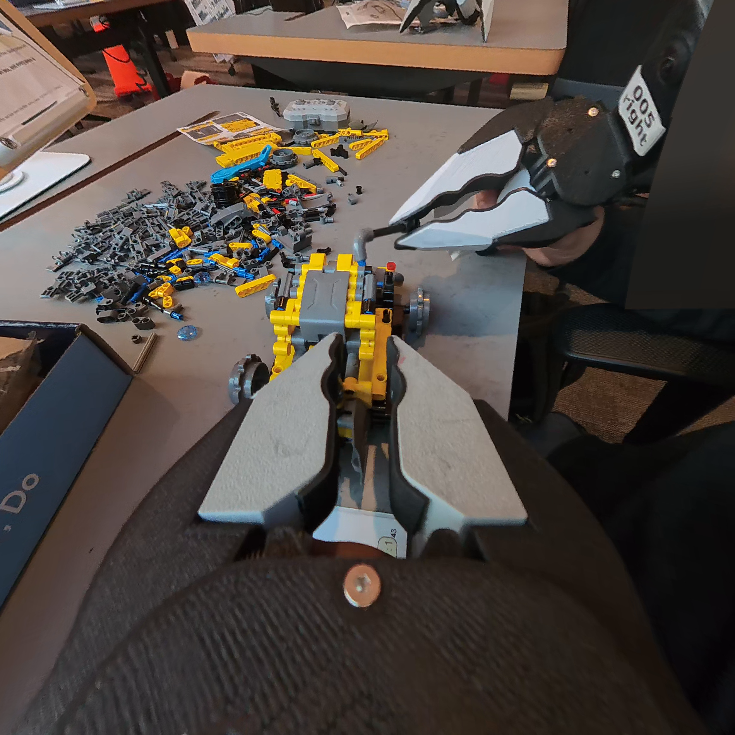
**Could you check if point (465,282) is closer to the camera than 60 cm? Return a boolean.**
true

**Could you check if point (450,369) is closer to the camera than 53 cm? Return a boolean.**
true

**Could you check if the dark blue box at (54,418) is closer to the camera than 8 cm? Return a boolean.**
false

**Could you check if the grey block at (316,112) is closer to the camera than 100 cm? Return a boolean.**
true

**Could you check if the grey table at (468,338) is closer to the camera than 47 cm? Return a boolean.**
true

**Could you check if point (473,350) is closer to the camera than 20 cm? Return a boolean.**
false

